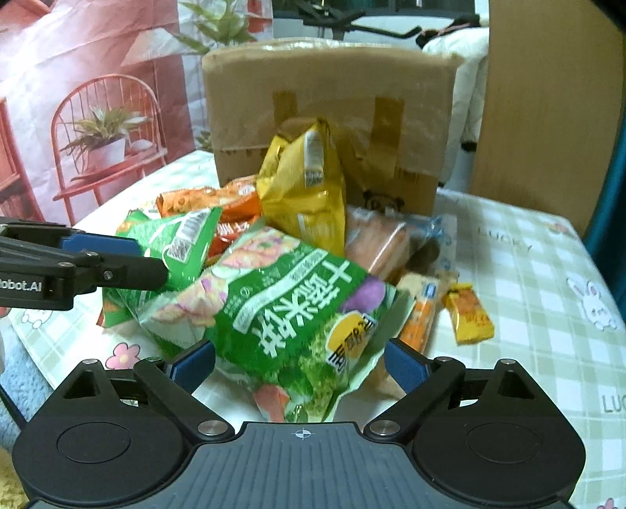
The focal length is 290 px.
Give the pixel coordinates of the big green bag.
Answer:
[274,305]

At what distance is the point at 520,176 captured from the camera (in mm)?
516

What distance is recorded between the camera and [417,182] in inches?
11.51

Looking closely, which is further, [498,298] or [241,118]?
[241,118]

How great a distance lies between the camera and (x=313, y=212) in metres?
0.25

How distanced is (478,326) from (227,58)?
0.42 m

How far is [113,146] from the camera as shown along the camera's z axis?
827 millimetres

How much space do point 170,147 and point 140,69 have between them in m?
0.35

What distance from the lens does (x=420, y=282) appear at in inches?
10.40

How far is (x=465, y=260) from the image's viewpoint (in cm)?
33.9

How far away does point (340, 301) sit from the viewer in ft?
0.61

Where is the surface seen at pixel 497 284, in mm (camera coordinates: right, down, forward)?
(234, 13, 301)

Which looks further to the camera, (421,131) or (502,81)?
(502,81)

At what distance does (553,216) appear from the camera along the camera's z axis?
1.449 feet

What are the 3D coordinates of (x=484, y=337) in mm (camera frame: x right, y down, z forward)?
(177, 62, 244)

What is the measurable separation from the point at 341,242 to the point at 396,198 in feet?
0.38

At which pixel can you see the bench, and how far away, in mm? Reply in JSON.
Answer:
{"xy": [528, 274], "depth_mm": 311}

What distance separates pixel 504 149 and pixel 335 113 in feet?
1.65

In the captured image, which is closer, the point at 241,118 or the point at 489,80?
the point at 241,118
